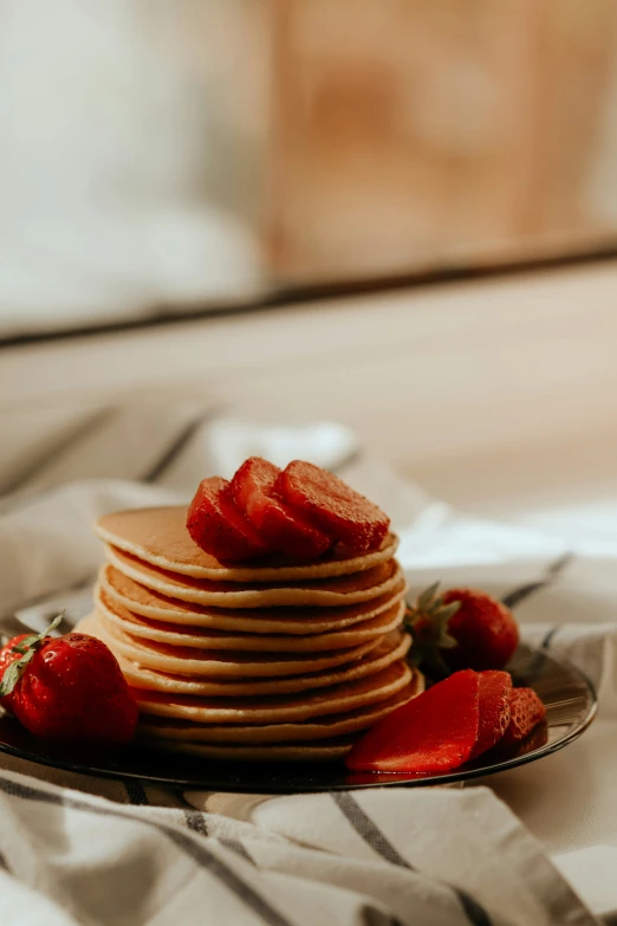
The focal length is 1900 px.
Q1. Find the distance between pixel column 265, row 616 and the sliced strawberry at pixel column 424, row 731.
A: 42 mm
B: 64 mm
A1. B

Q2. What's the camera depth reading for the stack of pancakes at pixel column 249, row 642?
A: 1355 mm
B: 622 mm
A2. B

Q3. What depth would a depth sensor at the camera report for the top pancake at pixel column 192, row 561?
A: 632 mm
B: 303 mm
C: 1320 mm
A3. A

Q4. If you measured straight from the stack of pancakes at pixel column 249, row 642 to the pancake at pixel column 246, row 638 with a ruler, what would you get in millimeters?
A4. 2 mm

